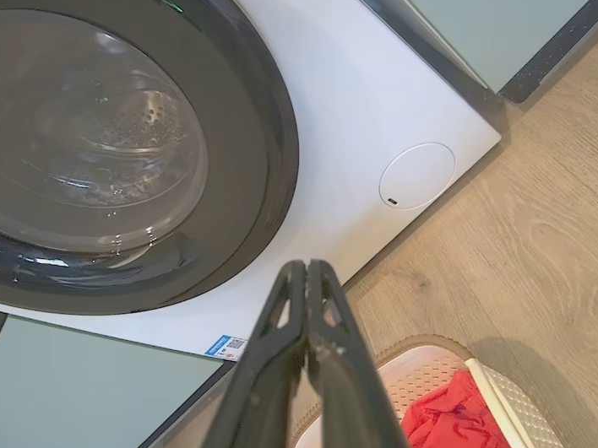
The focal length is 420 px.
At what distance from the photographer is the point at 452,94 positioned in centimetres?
51.0

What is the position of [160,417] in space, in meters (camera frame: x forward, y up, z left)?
(0.928, -0.423, 0.305)

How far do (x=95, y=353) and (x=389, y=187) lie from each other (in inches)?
22.33

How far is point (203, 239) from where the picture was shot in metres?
0.553

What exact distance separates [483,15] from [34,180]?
56.6 centimetres

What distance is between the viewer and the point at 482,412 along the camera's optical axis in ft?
1.438

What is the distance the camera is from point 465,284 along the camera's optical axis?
1.874 feet

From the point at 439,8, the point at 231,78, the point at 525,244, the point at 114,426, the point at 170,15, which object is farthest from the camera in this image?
the point at 114,426

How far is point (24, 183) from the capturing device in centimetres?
49.7

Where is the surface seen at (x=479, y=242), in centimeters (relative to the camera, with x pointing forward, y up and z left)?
(57.9, -2.6, -25.0)

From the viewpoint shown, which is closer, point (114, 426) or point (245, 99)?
point (245, 99)

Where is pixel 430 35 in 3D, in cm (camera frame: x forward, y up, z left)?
(46.6, 21.8, -15.0)

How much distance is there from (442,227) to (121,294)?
1.569ft

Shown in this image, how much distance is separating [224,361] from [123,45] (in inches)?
24.59

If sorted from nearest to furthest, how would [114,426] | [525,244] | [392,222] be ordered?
[525,244] → [392,222] → [114,426]

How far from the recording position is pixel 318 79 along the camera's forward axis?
459mm

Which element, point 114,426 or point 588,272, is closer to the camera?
point 588,272

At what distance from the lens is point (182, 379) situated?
0.841m

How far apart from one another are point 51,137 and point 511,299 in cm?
57.9

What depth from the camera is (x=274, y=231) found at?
0.546m

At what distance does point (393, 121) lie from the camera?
516mm

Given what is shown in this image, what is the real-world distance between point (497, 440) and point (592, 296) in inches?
7.26

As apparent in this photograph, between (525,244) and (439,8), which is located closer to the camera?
(439,8)
